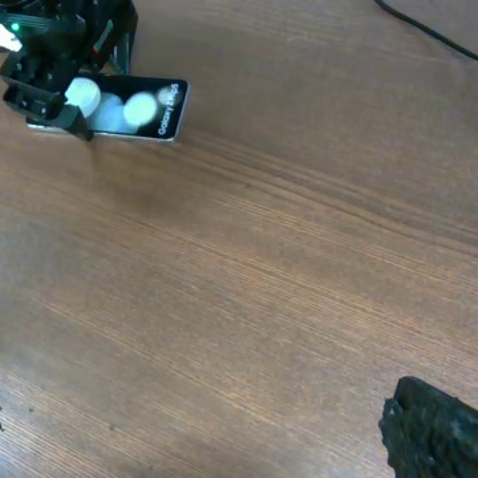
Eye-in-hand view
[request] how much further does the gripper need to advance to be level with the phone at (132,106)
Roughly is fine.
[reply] 37 centimeters
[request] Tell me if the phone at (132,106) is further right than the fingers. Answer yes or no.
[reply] no
